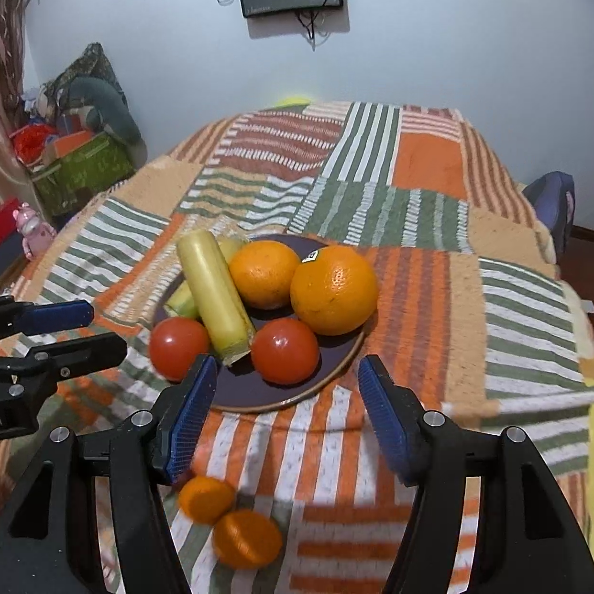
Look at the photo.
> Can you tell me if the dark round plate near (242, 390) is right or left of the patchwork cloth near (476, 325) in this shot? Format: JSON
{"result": "left"}
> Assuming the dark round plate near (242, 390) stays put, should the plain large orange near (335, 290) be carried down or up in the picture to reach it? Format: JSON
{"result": "down"}
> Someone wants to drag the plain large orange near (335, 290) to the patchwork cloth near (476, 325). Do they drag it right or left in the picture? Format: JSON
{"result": "right"}
